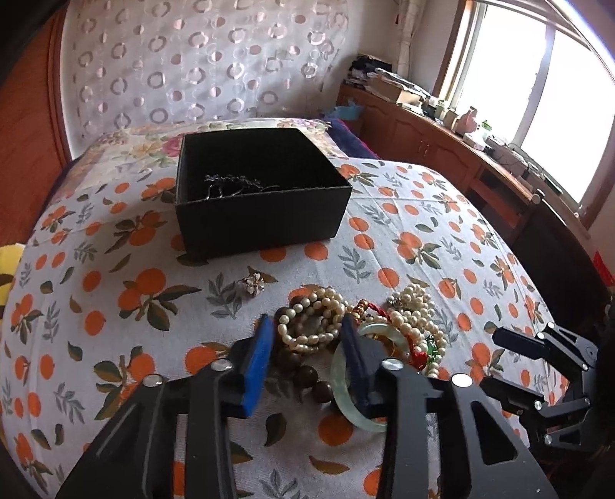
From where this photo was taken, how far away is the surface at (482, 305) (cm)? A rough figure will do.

Approximately 20 centimetres

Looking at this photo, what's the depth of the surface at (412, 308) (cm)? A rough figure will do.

Approximately 17 centimetres

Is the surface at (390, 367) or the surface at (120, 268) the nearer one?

The surface at (390, 367)

